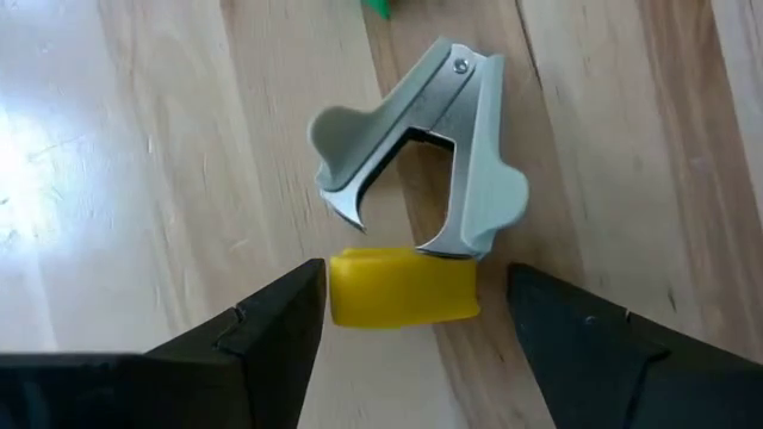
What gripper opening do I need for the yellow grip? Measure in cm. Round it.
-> 2cm
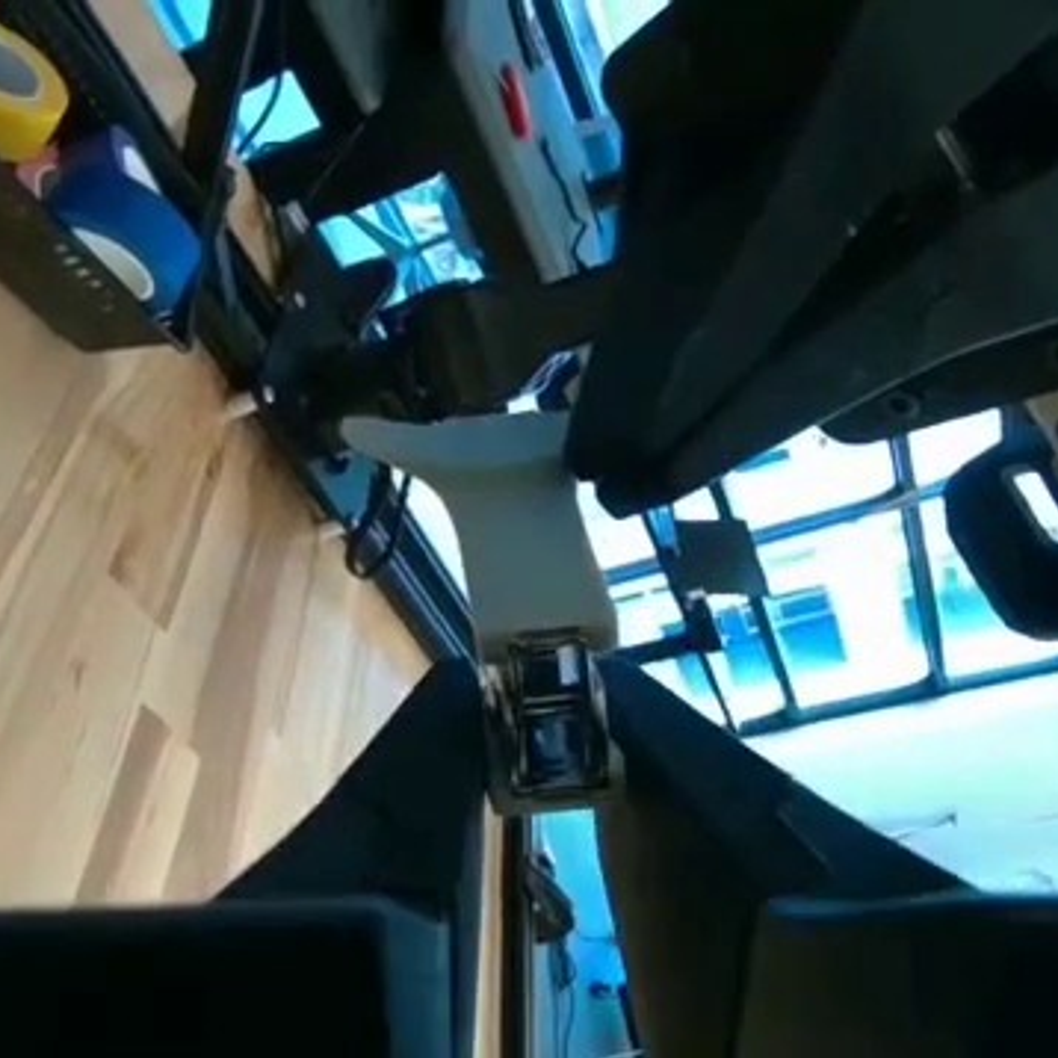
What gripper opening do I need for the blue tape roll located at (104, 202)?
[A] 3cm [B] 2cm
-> A
